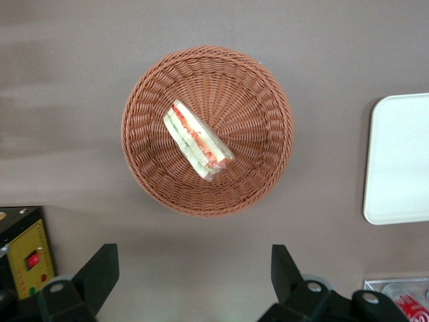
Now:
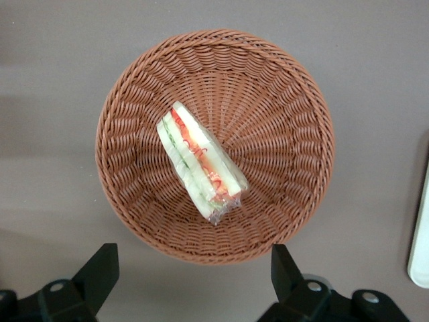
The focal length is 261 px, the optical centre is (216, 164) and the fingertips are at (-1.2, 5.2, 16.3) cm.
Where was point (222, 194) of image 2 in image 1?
[213, 161]
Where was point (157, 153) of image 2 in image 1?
[165, 139]
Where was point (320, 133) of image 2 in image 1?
[281, 114]
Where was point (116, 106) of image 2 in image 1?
[133, 107]
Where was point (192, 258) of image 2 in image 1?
[198, 213]
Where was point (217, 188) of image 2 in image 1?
[209, 157]
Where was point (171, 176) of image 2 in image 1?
[177, 155]
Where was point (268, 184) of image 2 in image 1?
[249, 155]
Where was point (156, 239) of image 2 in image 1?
[170, 201]
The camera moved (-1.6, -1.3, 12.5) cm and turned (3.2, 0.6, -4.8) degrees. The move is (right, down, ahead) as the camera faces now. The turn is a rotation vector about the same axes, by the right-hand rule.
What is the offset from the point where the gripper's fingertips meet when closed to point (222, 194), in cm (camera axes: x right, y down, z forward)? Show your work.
Same point in image 1: (213, 161)
Lens distortion: small
With the camera's turn undone = (213, 161) rotated by (-3.2, -0.6, 4.8) degrees = (210, 175)
Parallax in y = 175 - 194 = -19 px
Pixels from centre = 175 - 164 = 11 px
Depth = (focal length · move down - pixels from centre · move ahead) / parallax = (261 · (-1.3) - 11 · 12.5) / (-19) = (-339.3 - 137.5) / (-19) = -476.8 / (-19) = 25.1 cm
Right of the camera = (x - centre x) · depth / focal length = (222 - 216) · 25.1 / 261 = 0.6 cm
Down from the camera = (y - centre y) · depth / focal length = (194 - 164) · 25.1 / 261 = 2.9 cm
From the fingertips = (right, down, depth) - fingertips = (0.6, 2.9, 25.1) - (-1.2, 5.2, 16.3) = (1.8, -2.3, 8.8) cm
If I closed now, would that point be between the fingertips? no
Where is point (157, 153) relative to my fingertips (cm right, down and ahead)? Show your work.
Same point in image 1: (165, 139)
Lens distortion: small
With the camera's turn undone = (165, 139) rotated by (-3.2, -0.6, 4.8) degrees = (164, 149)
Parallax in x = 164 - 157 = 7 px, too small to triangulate
Depth ≈ 35.6 cm
Right of the camera = (x - centre x) · depth / focal length = (157 - 216) · 35.6 / 261 = -8.0 cm
Down from the camera = (y - centre y) · depth / focal length = (153 - 164) · 35.6 / 261 = -1.5 cm
From the fingertips = (right, down, depth) - fingertips = (-8.0, -1.5, 35.6) - (-1.2, 5.2, 16.3) = (-6.8, -6.7, 19.3) cm
If I closed now, would that point be between the fingertips? no
